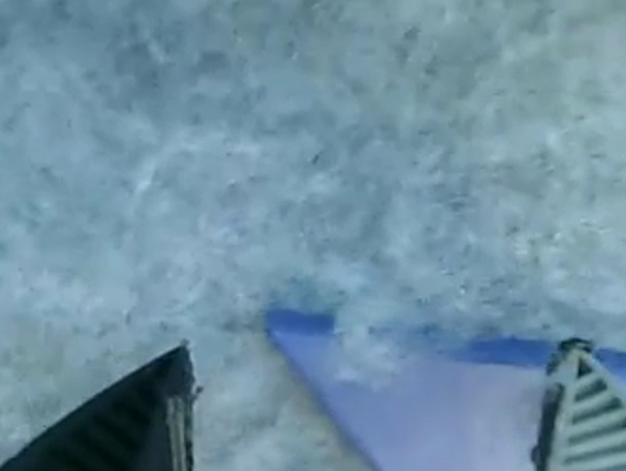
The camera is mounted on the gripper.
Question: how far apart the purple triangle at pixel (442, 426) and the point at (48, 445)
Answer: 6.8 centimetres

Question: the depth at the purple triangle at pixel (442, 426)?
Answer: 14.3 centimetres

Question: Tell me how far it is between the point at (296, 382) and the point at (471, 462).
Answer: 3.2 centimetres

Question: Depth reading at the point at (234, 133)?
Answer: 12.7 centimetres

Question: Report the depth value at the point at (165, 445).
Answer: 11.5 centimetres

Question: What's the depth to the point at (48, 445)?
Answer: 10.2 centimetres

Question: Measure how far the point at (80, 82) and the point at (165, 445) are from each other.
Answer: 5.3 centimetres

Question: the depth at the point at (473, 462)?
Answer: 14.6 centimetres

